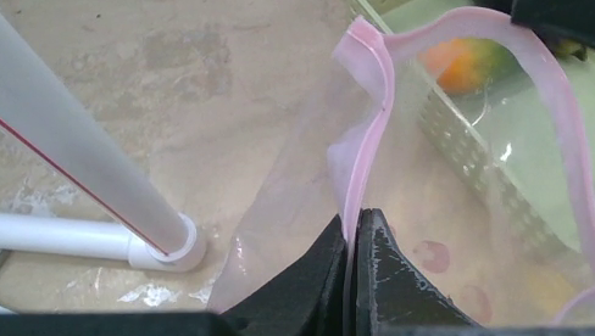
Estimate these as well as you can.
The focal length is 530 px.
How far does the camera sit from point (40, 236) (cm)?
Approximately 39.7 centimeters.
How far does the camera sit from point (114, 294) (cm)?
Approximately 40.5 centimeters.
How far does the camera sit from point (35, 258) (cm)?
Approximately 41.7 centimeters.
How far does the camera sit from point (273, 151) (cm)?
Approximately 44.5 centimeters.
